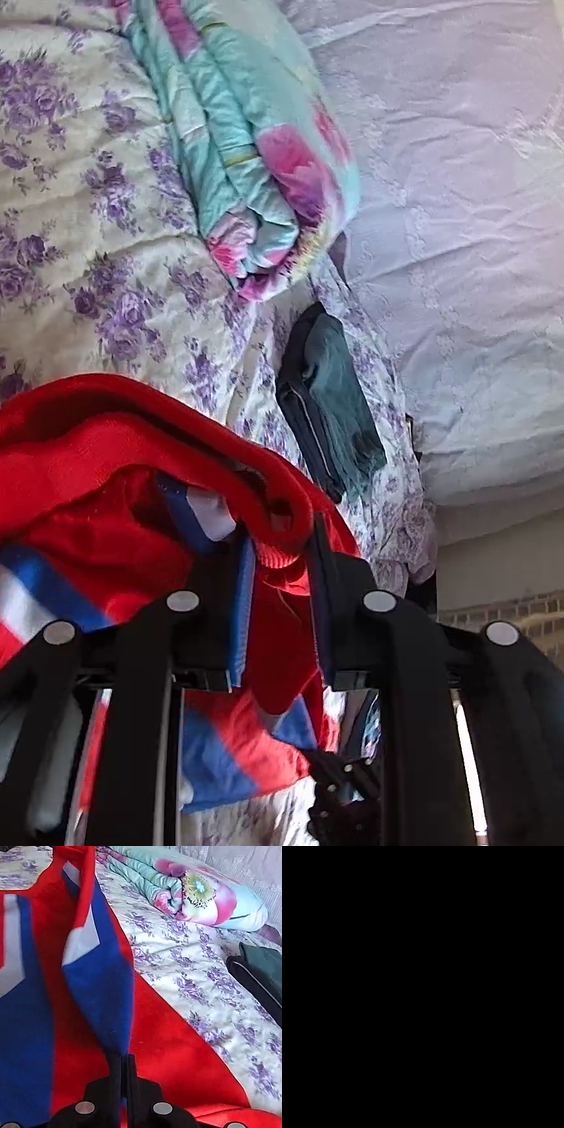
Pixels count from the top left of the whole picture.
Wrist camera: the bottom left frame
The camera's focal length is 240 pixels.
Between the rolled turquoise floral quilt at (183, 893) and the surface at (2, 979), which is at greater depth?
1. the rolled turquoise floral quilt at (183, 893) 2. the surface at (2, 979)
1
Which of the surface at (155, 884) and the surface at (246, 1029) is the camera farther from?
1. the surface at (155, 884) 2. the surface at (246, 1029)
1
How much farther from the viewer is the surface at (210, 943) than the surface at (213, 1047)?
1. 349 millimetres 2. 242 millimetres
2
